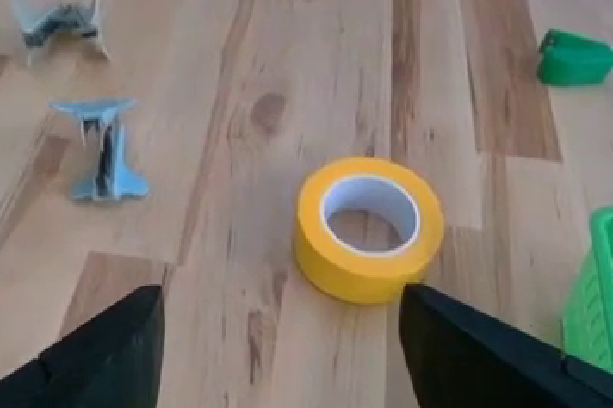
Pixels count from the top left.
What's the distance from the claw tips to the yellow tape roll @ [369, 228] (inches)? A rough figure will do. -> About 6 inches straight-line.
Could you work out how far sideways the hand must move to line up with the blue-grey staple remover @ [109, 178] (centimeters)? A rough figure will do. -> About 7 centimeters left, I think.
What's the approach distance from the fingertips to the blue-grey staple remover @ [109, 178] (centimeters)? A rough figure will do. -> Roughly 16 centimeters.
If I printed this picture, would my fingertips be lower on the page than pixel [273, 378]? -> No.
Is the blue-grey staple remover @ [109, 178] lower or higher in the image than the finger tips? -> The blue-grey staple remover @ [109, 178] is higher in the image.
